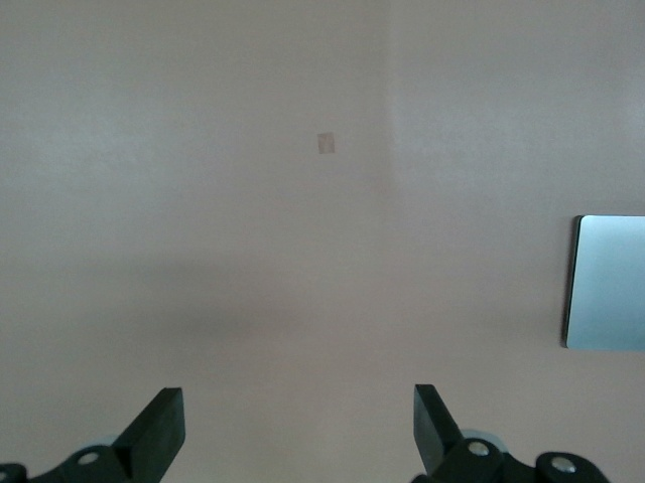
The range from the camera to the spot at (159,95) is 56.5 cm.
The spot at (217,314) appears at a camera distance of 61.4 cm.
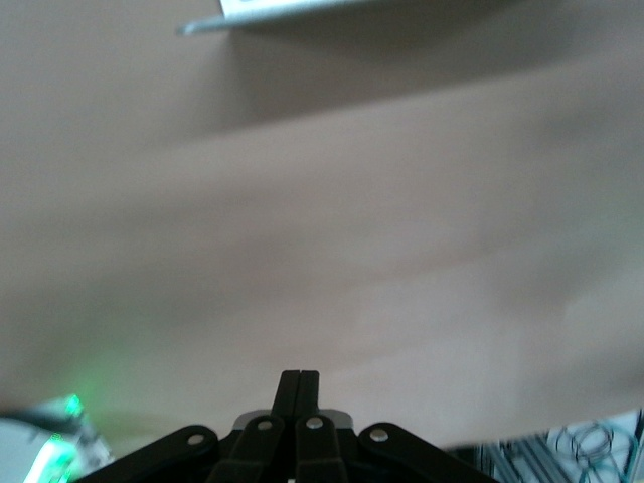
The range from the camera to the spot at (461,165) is 37.0 cm.
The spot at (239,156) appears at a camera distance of 33.7 cm.
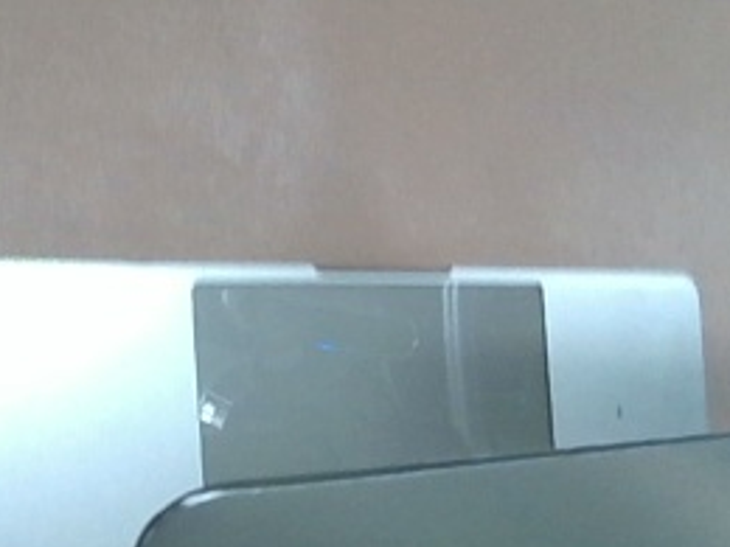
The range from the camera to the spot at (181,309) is 28.1 cm.
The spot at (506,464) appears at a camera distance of 17.9 cm.
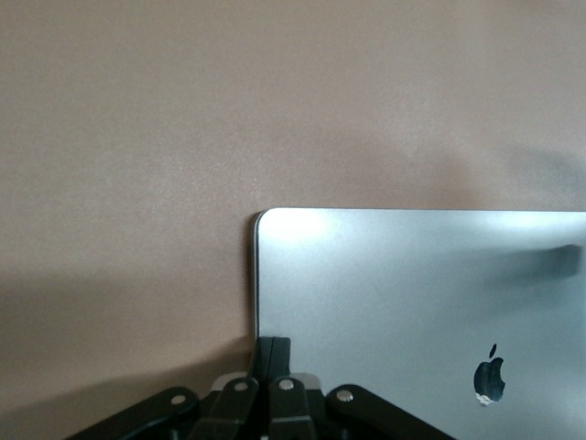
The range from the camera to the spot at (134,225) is 13.6 cm.
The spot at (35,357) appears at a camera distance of 12.0 cm.
